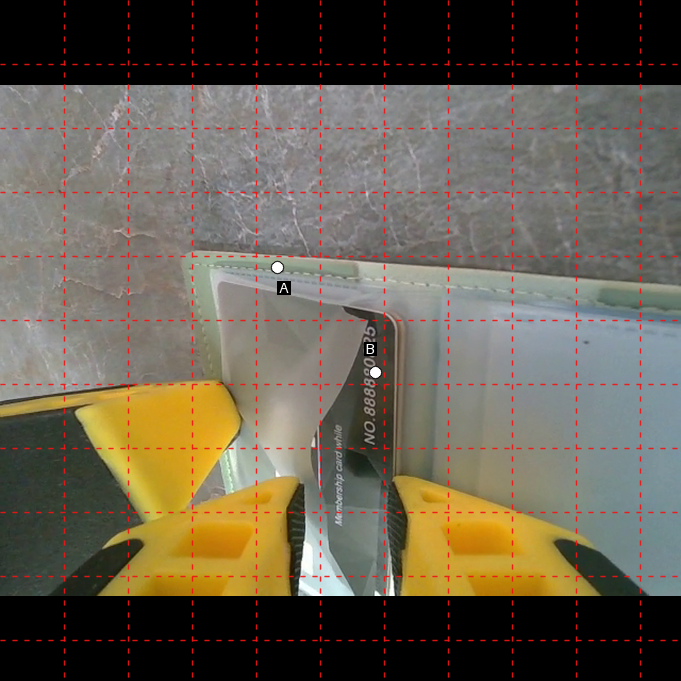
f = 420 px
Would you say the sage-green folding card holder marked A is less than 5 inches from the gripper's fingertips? Yes.
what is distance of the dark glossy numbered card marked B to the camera Around 3.5 inches.
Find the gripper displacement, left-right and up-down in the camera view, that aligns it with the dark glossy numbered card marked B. Right: 0.2 inches / up: 1.1 inches.
